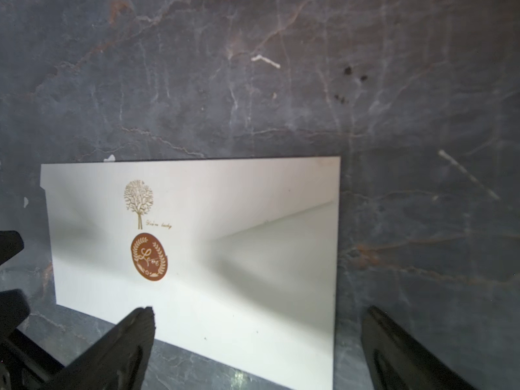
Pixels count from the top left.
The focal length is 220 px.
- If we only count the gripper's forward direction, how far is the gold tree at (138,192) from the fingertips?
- 61 millimeters
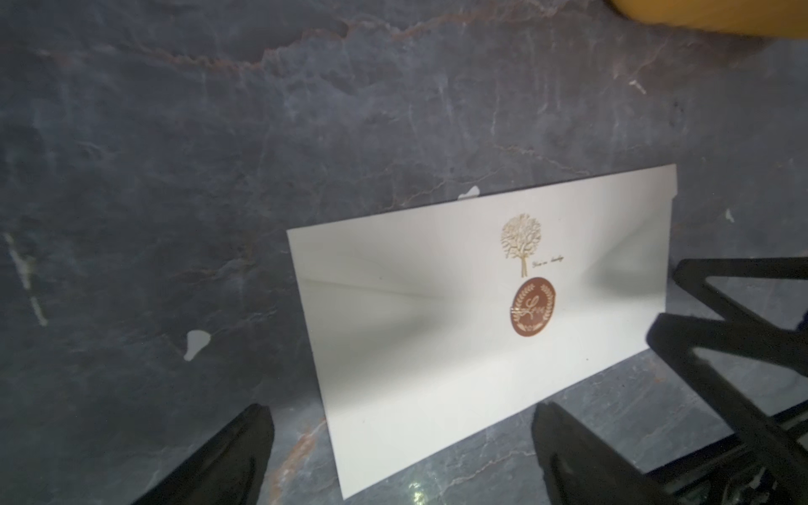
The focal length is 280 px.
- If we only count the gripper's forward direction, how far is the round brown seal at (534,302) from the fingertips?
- 60 millimeters
